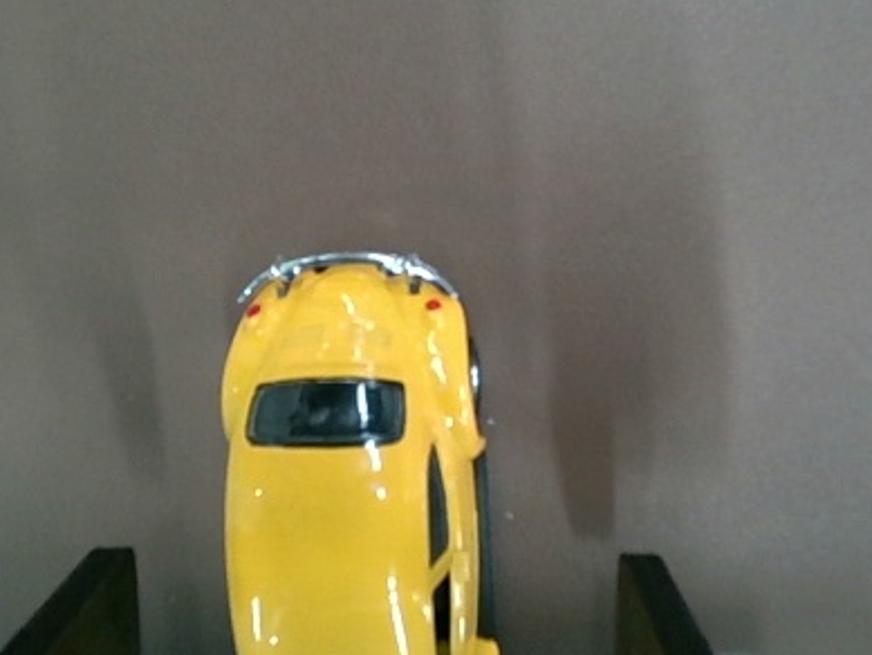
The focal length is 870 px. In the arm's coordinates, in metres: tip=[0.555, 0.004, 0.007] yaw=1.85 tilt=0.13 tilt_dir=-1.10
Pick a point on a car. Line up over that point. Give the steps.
Car: at (359, 530)
Where the gripper would land: (385, 577)
Gap right in the image ~ 0.002 m
Gap up in the image ~ 0.022 m
Image right, in the arm's axes = (cos(yaw), sin(yaw)) = (cos(1.85), sin(1.85)) = (-0.276, 0.961)
Image up, in the arm's axes = (-sin(yaw), cos(yaw)) = (-0.961, -0.276)
Move = gap right * image right + gap up * image up = 0.002 * (-0.276, 0.961) + 0.022 * (-0.961, -0.276) = (-0.022, -0.004) m
New position = tip + move = (0.555, 0.004) + (-0.022, -0.004) = (0.533, 0.000) m
Distance to move = sqrt((-0.022)**2 + (-0.004)**2) = 0.022 m
Already lined up (within 0.02 m)? 0.022 >= 0.02, so no
